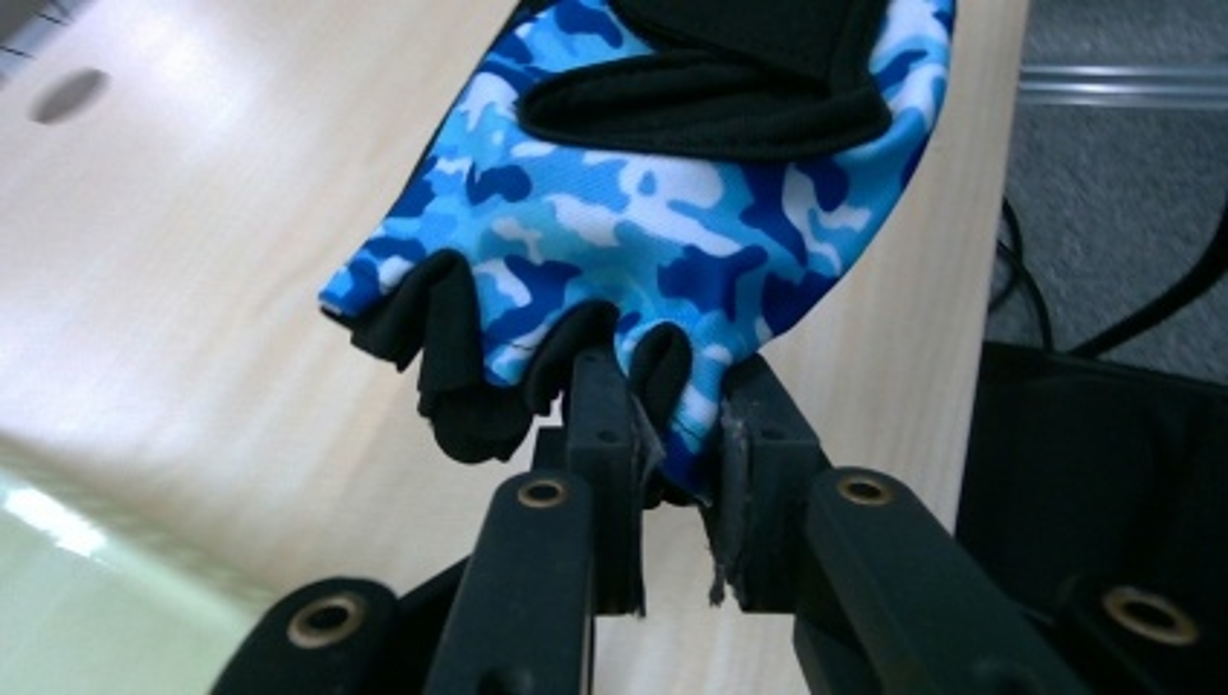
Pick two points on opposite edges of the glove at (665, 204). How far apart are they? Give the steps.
True size ≈ 6.1 cm
Opposite edges: (471, 78), (816, 302)
Size in the image = √((816 − 471)² + (302 − 78)²) = 411 px
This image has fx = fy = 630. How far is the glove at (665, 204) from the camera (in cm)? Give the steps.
Distance from the camera = focal length × true size / size in the image = 630 × 6.1 / 411 = 9.4 cm
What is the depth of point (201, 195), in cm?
29.7
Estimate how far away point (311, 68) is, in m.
0.333
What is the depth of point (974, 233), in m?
0.198
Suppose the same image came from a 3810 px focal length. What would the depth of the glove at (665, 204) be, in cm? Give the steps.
Distance from the camera = focal length × true size / size in the image = 3810 × 6.1 / 411 = 56.5 cm
